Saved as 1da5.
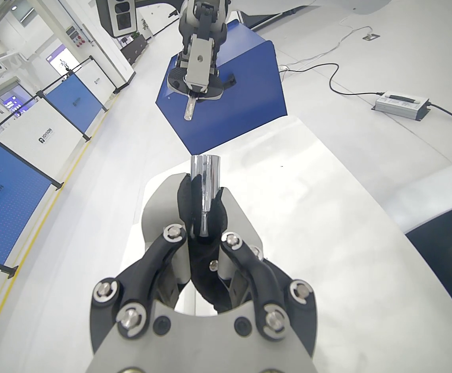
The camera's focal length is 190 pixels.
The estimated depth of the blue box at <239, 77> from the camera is 0.6 m.
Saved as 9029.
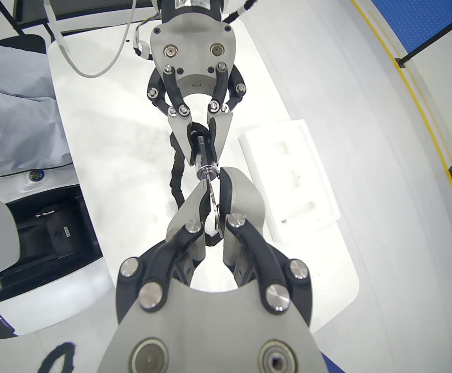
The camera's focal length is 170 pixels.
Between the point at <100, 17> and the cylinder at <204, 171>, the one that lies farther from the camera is the point at <100, 17>.
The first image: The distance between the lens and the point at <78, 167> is 3.1 m.
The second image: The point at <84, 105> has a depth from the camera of 0.4 m.
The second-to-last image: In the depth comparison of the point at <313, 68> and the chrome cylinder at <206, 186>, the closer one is the chrome cylinder at <206, 186>.
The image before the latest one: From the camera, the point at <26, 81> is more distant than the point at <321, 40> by 1.6 m.
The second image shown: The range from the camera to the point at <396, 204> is 1.4 m.
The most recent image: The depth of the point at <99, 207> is 0.4 m.
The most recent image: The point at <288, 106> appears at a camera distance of 1.3 m.
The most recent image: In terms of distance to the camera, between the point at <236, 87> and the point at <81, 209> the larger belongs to the point at <81, 209>.
